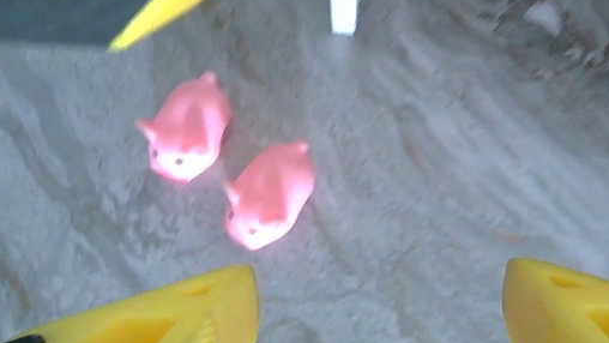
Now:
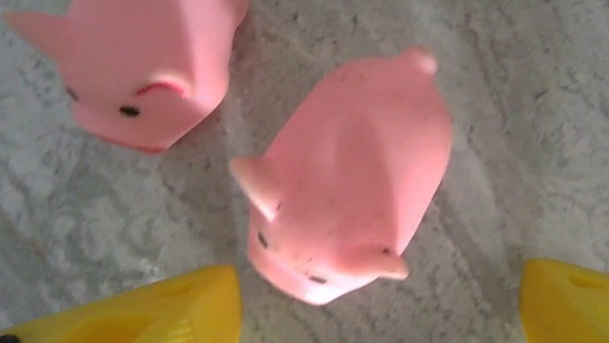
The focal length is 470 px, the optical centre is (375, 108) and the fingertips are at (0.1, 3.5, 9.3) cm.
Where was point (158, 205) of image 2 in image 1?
[180, 208]
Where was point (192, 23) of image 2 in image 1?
[207, 125]
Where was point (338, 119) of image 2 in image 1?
[265, 167]
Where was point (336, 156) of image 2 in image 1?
[263, 181]
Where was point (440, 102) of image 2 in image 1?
[308, 162]
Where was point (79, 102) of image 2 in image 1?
[158, 156]
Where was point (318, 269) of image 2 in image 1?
[253, 225]
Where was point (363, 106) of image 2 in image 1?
[276, 162]
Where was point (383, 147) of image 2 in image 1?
[282, 178]
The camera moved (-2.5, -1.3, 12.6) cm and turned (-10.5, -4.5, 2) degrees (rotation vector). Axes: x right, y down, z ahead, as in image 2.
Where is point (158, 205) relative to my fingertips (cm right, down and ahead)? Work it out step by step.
Match in image 1: (180, 208)
Lens distortion: small
Corrected for the turn = (180, 208) rotated by (10.5, 4.5, -2) degrees = (228, 125)
Disparity in y = 125 - 205 = -80 px
Pixels from centre = 125 - 108 = 17 px
Depth = (focal length · move down - pixels from centre · move ahead) / disparity = (470 · (-1.3) - 17 · 12.6) / (-80) = (-611 - 214.2) / (-80) = -825.2 / (-80) = 10.3 cm
Right of the camera = (x - centre x) · depth / focal length = (158 - 375) · 10.3 / 470 = -4.8 cm
Down from the camera = (y - centre y) · depth / focal length = (205 - 108) · 10.3 / 470 = 2.1 cm
From the fingertips = (right, down, depth) - fingertips = (-4.8, 2.1, 10.3) - (0.1, 3.5, 9.3) = (-4.9, -1.4, 1.0) cm
If I closed now, would that point be between the fingertips? maybe
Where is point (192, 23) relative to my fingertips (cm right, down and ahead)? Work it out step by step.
Match in image 1: (207, 125)
Lens distortion: small
Corrected for the turn = (207, 125) rotated by (10.5, 4.5, -2) degrees = (246, 44)
Disparity in x = 246 - 192 = 54 px
Pixels from centre = 246 - 375 = -129 px
Depth = (focal length · move right - pixels from centre · move ahead) / disparity = (470 · (-2.5) - (-129) · 12.6) / 54 = (-1175 - (-1625.4)) / 54 = 450.4 / 54 = 8.3 cm
Right of the camera = (x - centre x) · depth / focal length = (192 - 375) · 8.3 / 470 = -3.2 cm
Down from the camera = (y - centre y) · depth / focal length = (23 - 108) · 8.3 / 470 = -1.5 cm
From the fingertips = (right, down, depth) - fingertips = (-3.2, -1.5, 8.3) - (0.1, 3.5, 9.3) = (-3.3, -5.0, -1.0) cm
If I closed now, would that point be between the fingertips? no
